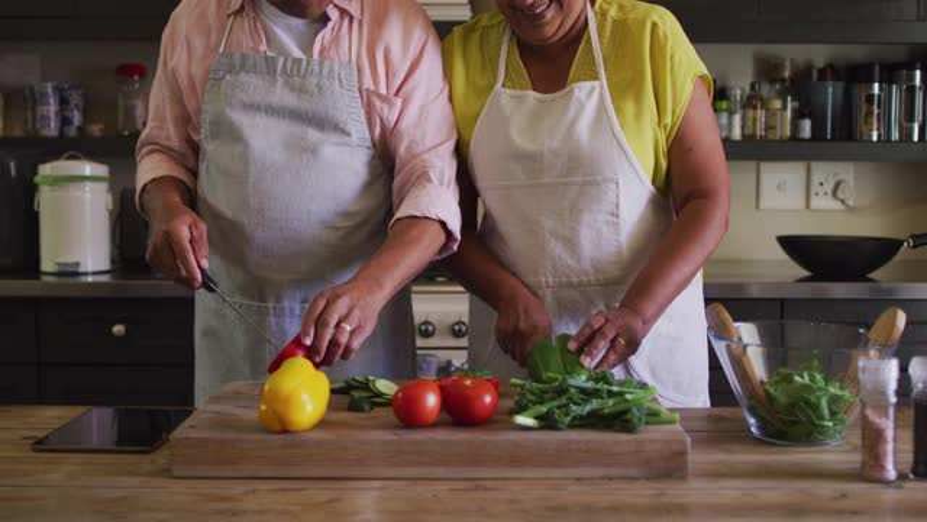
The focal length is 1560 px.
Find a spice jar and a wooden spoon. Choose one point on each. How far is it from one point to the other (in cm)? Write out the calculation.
Spice jar: pixel (878, 418), depth ≈ 199.0 cm
Wooden spoon: pixel (737, 355), depth ≈ 213.8 cm
Offset in the image plane ≈ 16.8 cm
Depth offset = 213.8 - 199.0 = 14.8 cm
Straight-line distance = sqrt(offset in the image plane^2 + depth offset^2) = sqrt(16.8^2 + 14.8^2) = 22.4 cm
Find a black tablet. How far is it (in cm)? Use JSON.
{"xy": [115, 429], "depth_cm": 225.1}
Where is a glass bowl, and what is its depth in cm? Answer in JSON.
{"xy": [795, 377], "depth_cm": 209.8}
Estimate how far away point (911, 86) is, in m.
4.097
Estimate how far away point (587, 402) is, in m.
2.110
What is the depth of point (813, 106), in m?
4.187
